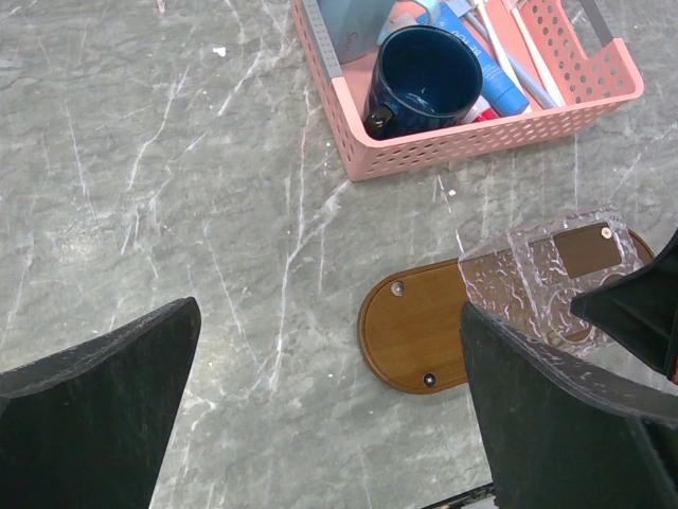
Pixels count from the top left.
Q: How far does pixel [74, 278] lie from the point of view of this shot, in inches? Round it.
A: 14 in
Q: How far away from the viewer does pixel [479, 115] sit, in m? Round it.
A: 0.44 m
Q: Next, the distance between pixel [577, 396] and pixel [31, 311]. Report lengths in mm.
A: 380 mm
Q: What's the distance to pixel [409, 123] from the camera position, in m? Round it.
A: 0.37 m
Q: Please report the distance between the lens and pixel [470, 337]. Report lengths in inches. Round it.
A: 5 in
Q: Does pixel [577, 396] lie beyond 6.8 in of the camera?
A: no
